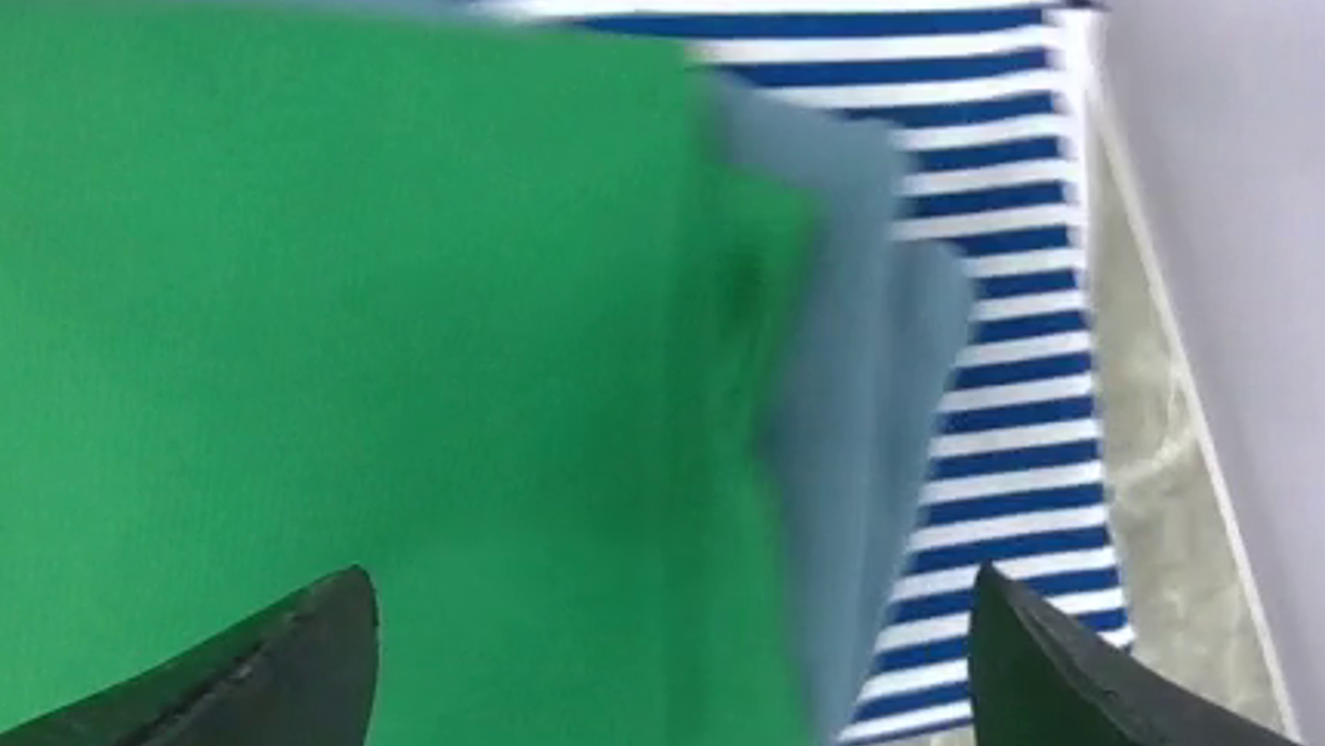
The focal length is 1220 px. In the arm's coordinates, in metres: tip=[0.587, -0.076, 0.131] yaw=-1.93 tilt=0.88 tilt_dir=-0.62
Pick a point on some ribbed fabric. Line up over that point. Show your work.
Ribbed fabric: at (873, 4)
Where the gripper would land: (587, 556)
Offset right in the image ≈ 0.065 m
Offset up in the image ≈ 0.106 m
Image right, in the arm's axes = (cos(yaw), sin(yaw)) = (cos(-1.93), sin(-1.93)) = (-0.352, -0.936)
Image up, in the arm's axes = (-sin(yaw), cos(yaw)) = (0.936, -0.352)
Move = offset right × image right + offset up × image up = 0.065 × (-0.352, -0.936) + 0.106 × (0.936, -0.352) = (0.076, -0.098) m
New position = tip + move = (0.587, -0.076) + (0.076, -0.098) = (0.663, -0.174) m
Length of the move = √(0.076² + (-0.098)²) = 0.124 m
Lined up before moving (within 0.02 m)? 0.124 ≥ 0.02, so no
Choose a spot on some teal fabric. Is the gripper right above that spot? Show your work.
Teal fabric: at (879, 334)
Where the gripper would land: (587, 556)
Offset right in the image ≈ 0.056 m
Offset up in the image ≈ 0.037 m
Image right, in the arm's axes = (cos(yaw), sin(yaw)) = (cos(-1.93), sin(-1.93)) = (-0.352, -0.936)
Image up, in the arm's axes = (-sin(yaw), cos(yaw)) = (0.936, -0.352)
Move = offset right × image right + offset up × image up = 0.056 × (-0.352, -0.936) + 0.037 × (0.936, -0.352) = (0.015, -0.065) m
New position = tip + move = (0.587, -0.076) + (0.015, -0.065) = (0.602, -0.141) m
Length of the move = √(0.015² + (-0.065)²) = 0.067 m
Lined up (within 0.02 m)? 0.067 ≥ 0.02, so no
